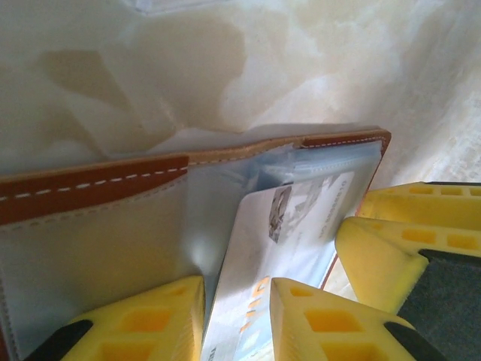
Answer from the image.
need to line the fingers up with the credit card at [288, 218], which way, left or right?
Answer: right
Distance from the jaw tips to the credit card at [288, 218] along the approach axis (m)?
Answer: 0.011
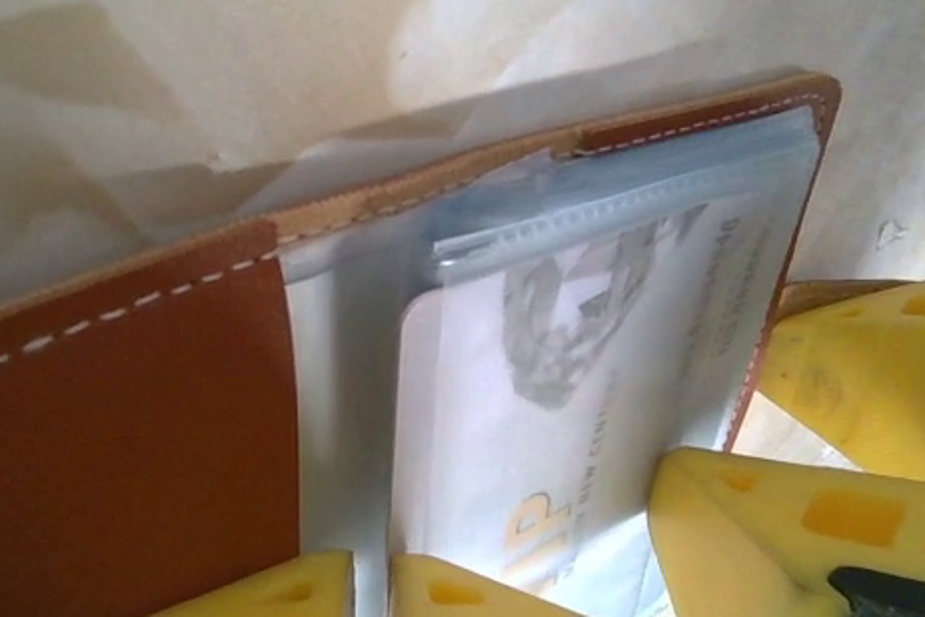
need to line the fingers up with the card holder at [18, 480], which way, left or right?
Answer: left
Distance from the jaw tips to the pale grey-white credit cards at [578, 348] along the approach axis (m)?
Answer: 0.014
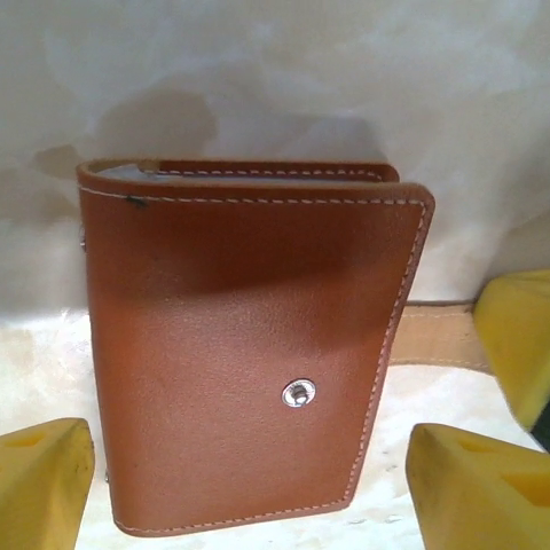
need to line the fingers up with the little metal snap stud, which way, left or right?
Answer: right
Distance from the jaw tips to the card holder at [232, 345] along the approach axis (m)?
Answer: 0.016
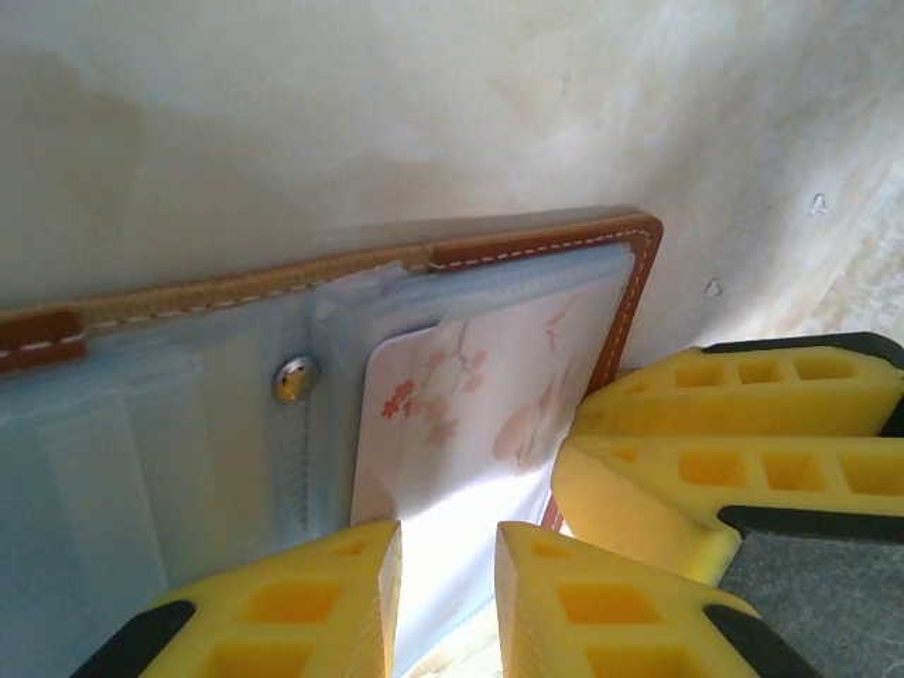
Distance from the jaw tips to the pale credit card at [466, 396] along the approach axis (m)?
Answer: 0.009
